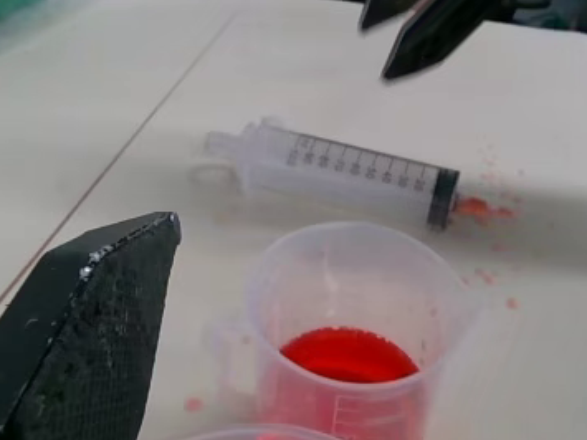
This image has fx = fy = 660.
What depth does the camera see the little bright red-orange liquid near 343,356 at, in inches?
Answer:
10.7in
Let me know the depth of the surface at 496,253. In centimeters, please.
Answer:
37.3cm
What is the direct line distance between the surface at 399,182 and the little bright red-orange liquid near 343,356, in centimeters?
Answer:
13.7cm
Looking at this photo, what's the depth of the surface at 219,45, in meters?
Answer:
0.577m
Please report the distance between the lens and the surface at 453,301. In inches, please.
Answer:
9.7in
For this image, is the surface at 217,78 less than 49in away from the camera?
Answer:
yes
